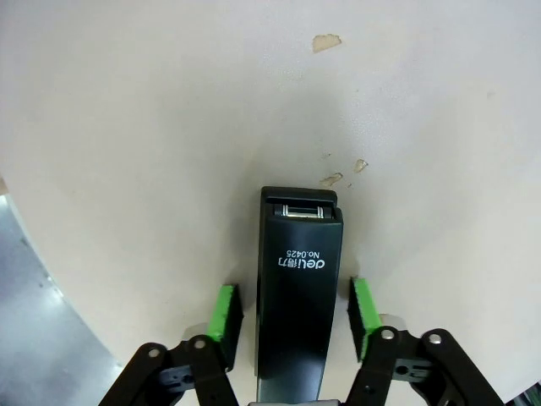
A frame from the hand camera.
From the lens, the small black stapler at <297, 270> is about 4.3 inches away.
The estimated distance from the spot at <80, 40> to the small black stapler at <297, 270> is 5.6 inches.
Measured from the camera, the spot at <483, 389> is 2.5 inches away.
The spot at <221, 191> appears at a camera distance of 5.3 inches.
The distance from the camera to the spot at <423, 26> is 4.3 inches.
